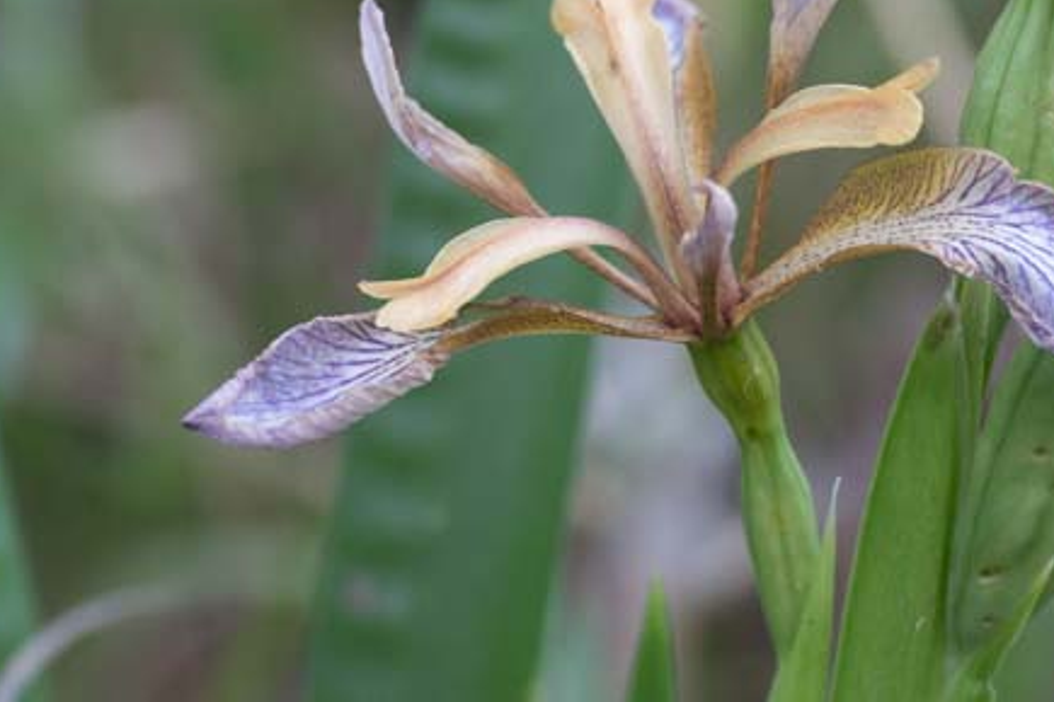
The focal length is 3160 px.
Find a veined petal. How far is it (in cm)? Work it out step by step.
Position in the image: (374, 369)
Edge pixels: (185, 417), (689, 335)
Apparent span = √((689 - 185)² + (417 - 335)²) = 511 px
Physical span ≈ 3.4 cm
Distance = focal length × physical span / apparent span = 3160 × 3.4 / 511 = 21.0 cm
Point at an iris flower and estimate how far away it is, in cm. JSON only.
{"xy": [701, 202], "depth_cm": 23.2}
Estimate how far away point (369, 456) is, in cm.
29.2
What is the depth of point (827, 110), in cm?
22.3
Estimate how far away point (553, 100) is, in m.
0.304
